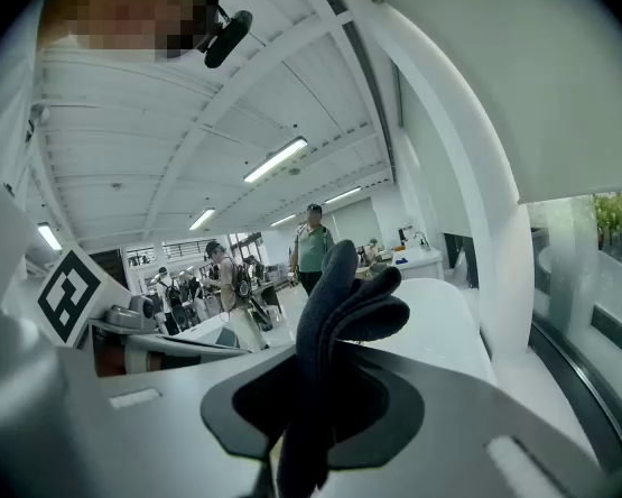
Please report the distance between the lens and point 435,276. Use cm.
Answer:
142.1 cm.
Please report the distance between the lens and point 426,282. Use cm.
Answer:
122.6 cm.
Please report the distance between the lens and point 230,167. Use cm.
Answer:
261.0 cm.
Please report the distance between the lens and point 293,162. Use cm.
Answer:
305.4 cm.
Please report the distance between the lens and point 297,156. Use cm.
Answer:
289.7 cm.
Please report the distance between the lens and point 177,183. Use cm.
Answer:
240.3 cm.
